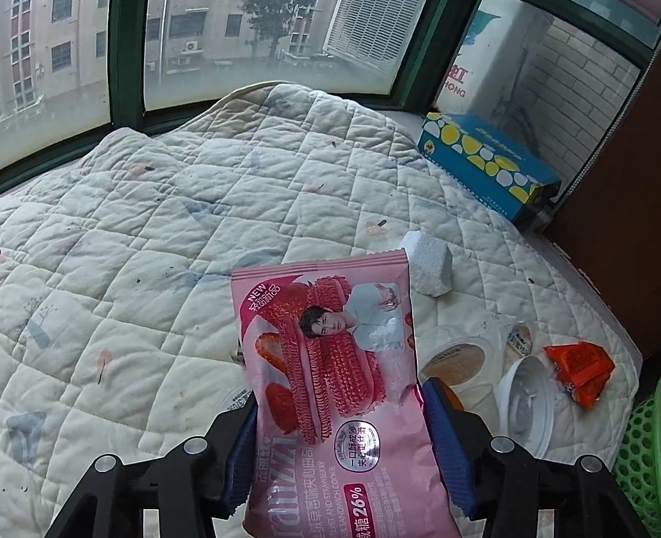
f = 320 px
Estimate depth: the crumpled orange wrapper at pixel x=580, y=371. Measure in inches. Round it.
10 inches
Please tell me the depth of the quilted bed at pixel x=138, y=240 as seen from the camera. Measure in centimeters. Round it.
27 centimeters
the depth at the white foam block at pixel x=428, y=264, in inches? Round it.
11 inches
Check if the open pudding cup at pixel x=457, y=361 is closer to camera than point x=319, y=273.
no
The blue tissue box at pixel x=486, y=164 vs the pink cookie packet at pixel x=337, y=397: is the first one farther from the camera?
yes
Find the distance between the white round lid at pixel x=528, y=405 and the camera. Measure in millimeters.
227 millimeters
